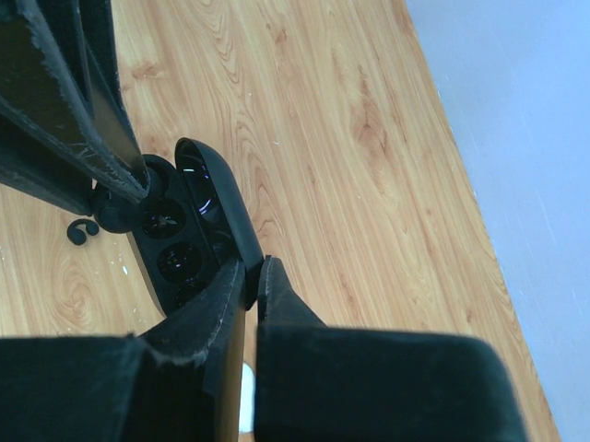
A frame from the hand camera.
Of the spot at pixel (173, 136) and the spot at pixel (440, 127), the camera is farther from the spot at pixel (440, 127).
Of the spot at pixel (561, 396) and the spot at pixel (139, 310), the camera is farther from the spot at pixel (561, 396).
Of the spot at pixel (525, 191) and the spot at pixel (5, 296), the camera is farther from the spot at pixel (525, 191).
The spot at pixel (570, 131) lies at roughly 0.48 m from the camera.
